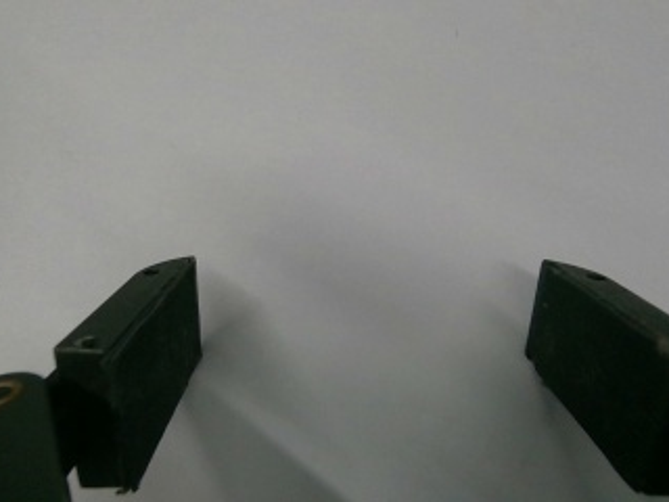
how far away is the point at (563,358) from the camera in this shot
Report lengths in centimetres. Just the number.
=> 8.1
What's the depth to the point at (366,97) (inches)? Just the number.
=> 5.6
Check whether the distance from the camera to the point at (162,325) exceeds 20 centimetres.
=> Nope
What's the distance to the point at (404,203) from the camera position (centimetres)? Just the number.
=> 12.5
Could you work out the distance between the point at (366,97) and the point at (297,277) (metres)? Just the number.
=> 0.065
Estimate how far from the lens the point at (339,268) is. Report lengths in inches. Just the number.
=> 4.6
